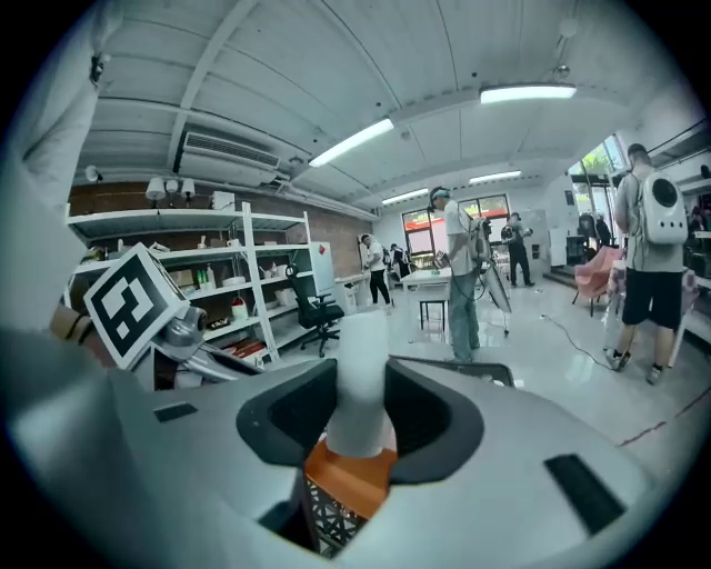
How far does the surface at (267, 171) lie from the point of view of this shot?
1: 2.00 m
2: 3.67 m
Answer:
1
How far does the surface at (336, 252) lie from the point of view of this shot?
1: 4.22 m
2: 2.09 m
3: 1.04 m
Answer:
1
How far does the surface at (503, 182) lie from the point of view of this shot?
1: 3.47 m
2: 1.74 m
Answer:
1
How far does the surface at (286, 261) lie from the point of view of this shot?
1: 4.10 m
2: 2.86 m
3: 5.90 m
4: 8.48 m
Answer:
2
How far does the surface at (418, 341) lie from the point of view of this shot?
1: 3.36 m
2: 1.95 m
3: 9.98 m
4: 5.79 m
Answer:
2
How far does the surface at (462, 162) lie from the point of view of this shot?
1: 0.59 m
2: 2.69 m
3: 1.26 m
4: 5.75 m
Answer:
2
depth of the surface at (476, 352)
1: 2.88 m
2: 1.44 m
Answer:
2
